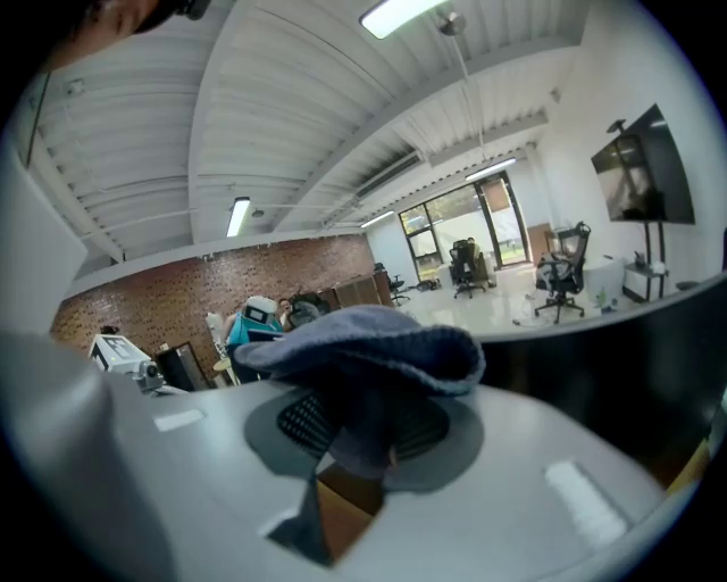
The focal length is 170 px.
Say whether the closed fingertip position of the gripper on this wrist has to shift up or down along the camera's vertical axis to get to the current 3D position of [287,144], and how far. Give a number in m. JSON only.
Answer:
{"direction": "up", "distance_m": 1.699}

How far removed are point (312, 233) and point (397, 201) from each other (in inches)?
108.25

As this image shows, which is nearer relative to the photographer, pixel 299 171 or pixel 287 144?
pixel 287 144

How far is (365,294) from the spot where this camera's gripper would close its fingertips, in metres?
2.96

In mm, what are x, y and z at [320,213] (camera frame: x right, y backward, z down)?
(-1104, -3962, -1767)

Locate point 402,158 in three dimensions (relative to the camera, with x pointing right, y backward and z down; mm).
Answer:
(595, -2366, -2039)

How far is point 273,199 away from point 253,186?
57.4cm

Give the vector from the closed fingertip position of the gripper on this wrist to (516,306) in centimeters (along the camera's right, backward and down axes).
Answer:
(223.6, -194.0, 26.6)

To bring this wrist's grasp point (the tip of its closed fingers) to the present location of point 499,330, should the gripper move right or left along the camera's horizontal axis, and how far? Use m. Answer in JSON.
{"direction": "right", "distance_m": 1.642}

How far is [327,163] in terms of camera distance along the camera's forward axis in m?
2.11

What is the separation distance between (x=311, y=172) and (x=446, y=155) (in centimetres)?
248.3

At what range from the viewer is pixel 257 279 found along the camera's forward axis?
3223 millimetres

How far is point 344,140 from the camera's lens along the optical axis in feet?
5.99

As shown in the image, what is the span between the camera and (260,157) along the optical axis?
158.5 cm

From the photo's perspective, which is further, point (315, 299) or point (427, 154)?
point (427, 154)

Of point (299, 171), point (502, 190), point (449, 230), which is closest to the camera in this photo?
point (299, 171)

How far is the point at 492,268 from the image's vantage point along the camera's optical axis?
3539 mm

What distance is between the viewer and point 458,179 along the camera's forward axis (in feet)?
12.43

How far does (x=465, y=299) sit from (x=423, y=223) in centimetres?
300.9

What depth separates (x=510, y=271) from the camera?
350.7 cm

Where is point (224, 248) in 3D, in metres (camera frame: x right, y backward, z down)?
(-2.831, -2.818, -0.731)

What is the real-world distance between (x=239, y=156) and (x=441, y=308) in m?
3.88

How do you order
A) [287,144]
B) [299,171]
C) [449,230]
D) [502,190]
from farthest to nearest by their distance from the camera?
[449,230] → [502,190] → [299,171] → [287,144]

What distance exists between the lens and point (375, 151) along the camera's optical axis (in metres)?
2.25

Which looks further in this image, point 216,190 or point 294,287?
point 294,287

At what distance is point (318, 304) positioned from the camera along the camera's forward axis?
1.90 metres

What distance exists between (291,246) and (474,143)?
172.79 inches
